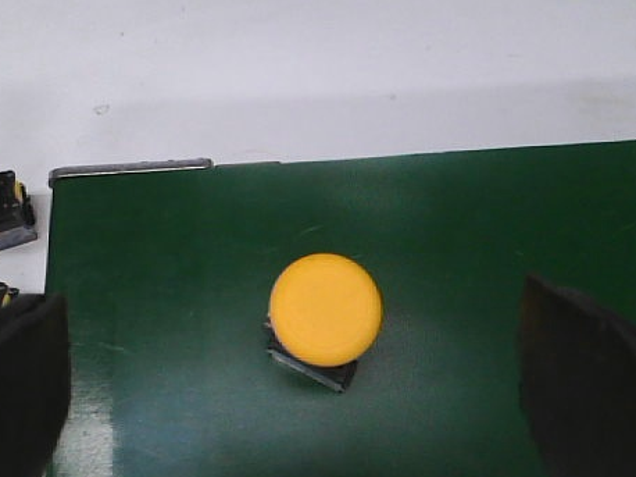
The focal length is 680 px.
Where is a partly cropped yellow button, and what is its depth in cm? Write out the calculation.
Pixel: (325, 305)
Edges: (285, 269), (365, 350)
Size in pixels = √((365 - 285)² + (350 - 269)²) = 114 px
Physical size ≈ 3.9 cm
Depth = focal length · physical size / size in pixels = 680 · 3.9 / 114 = 23.3 cm
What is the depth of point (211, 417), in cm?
28.4
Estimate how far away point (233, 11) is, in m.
0.446
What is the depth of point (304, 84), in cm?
42.5
